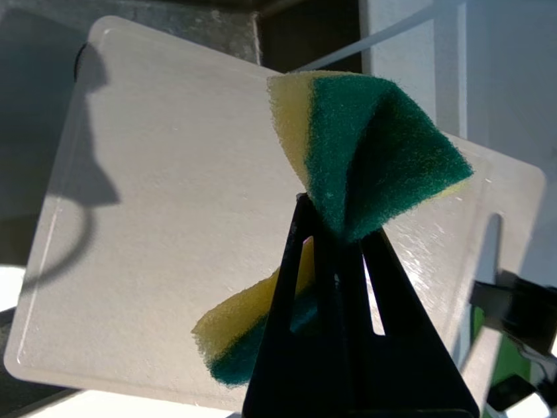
Report the depth value at the point at <278, 236>.

34.8 cm

How far does the point at <270, 156> sit from the point at <273, 191>?

2.8 cm

What is the depth value of the point at <149, 411>?

39.8 cm

What depth does the camera see the point at <270, 156> at?

34.2 cm

please estimate depth for the point at <273, 191>

34.6 cm

How far is the point at <282, 179> from the point at <210, 163>?

5.8 cm

What's the depth to the point at <267, 222>?

34.6 cm

